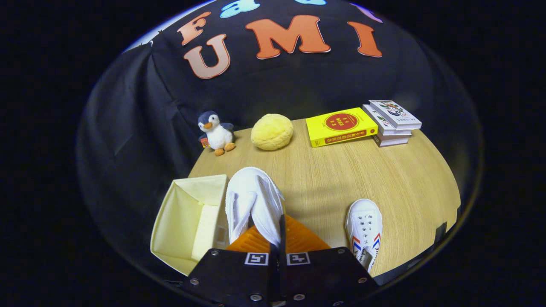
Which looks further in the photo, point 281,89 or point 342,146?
point 281,89

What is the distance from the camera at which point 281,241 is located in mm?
91

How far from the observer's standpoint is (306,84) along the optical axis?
0.58 meters

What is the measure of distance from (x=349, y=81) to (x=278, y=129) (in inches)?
18.57

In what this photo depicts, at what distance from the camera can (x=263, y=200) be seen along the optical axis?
12.4 centimetres

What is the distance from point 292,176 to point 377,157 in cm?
30.0

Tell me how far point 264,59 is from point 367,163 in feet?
2.20

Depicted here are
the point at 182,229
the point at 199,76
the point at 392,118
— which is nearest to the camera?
the point at 182,229

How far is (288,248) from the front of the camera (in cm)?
7.9

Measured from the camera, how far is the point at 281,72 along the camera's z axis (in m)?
0.55

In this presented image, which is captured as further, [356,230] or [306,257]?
[356,230]

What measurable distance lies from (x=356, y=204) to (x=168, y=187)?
3.583ft

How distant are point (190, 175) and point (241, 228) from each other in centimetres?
61.1

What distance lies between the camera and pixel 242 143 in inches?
24.86

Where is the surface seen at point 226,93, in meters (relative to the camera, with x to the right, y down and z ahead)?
(-0.294, -0.435, 0.683)

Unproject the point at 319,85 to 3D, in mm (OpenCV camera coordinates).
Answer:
(201, -409, 574)

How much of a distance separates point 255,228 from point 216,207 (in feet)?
1.11

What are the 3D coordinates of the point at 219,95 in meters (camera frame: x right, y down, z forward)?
(-0.350, -0.432, 0.700)

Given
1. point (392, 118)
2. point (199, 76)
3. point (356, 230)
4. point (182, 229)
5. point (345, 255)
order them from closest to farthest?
point (345, 255), point (356, 230), point (182, 229), point (392, 118), point (199, 76)

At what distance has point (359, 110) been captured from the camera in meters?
0.51

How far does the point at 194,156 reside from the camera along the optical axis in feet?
3.21

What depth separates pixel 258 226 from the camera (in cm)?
10.5

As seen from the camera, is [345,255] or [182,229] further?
[182,229]
